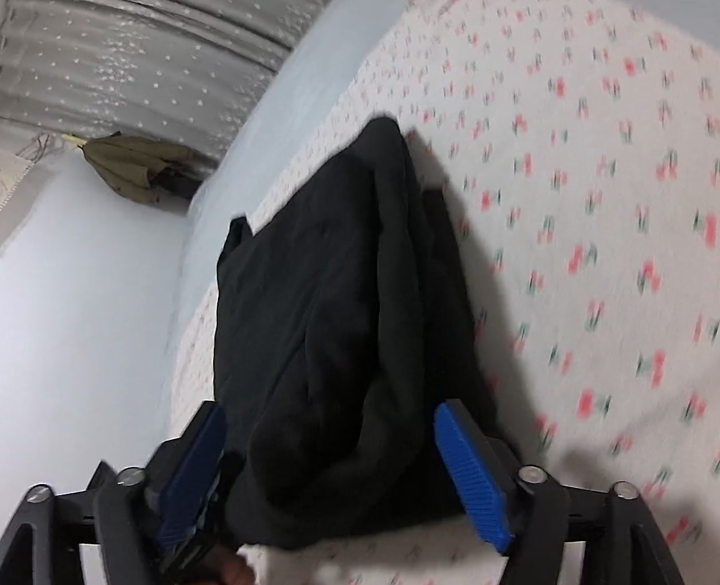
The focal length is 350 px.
Out of the spot at pixel x=35, y=224 and the spot at pixel x=148, y=107, which is closer in?
the spot at pixel x=35, y=224
Estimate depth: the spot at pixel x=91, y=398. (in m)
1.30 m
The spot at pixel x=505, y=394 is less than 0.1 m from camera, true? Reply YES or NO.
NO
In the actual world, the spot at pixel x=156, y=74 is how far from the spot at pixel x=91, y=398? (in m)
2.04 m
how much deeper in the frame is the spot at pixel x=156, y=74 than the spot at pixel x=271, y=568
(in m)
1.44 m
how far away is the spot at pixel x=140, y=328 from the camera in this shot
(in m)
1.66 m
